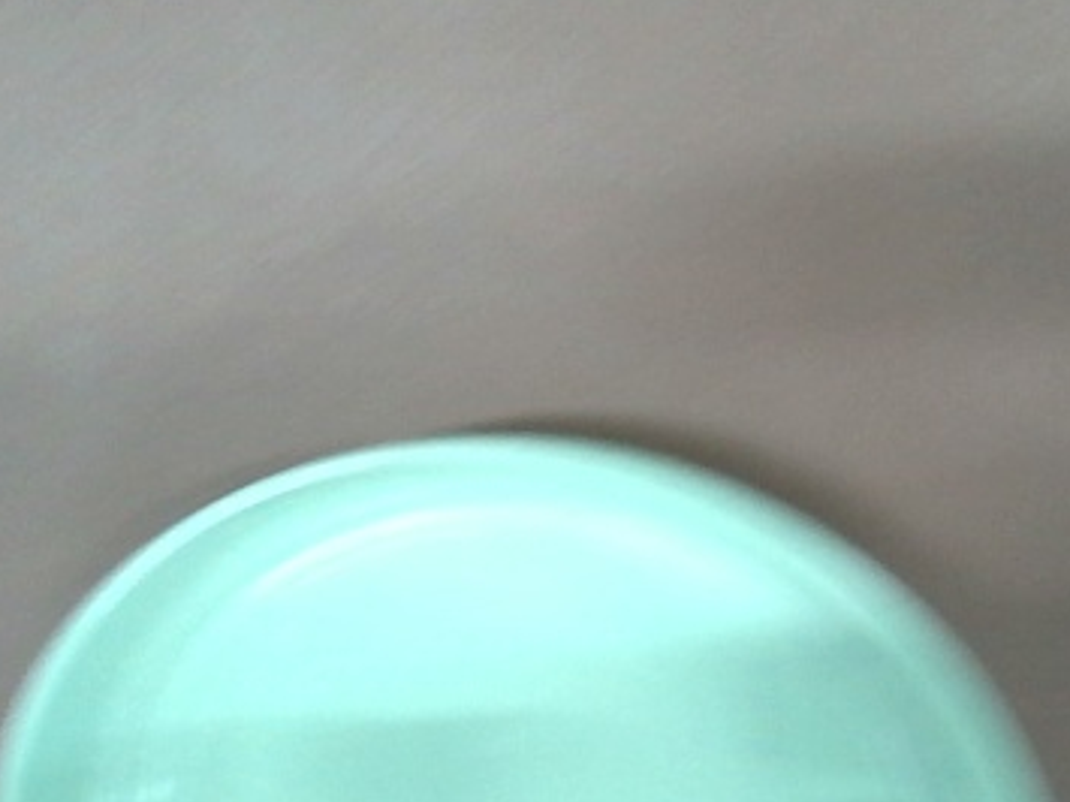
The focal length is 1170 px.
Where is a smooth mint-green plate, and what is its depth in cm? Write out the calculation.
Position in the image: (396, 646)
Edge pixels: (5, 738), (1015, 727)
Size in pixels = sqrt((1015 - 5)^2 + (738 - 727)^2) = 1010 px
Physical size: about 19.0 cm
Distance from the camera = focal length * physical size / size in pixels = 1170 * 19.0 / 1010 = 22.0 cm
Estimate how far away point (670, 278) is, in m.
0.210
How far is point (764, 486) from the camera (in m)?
0.219
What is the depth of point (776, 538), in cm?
19.2
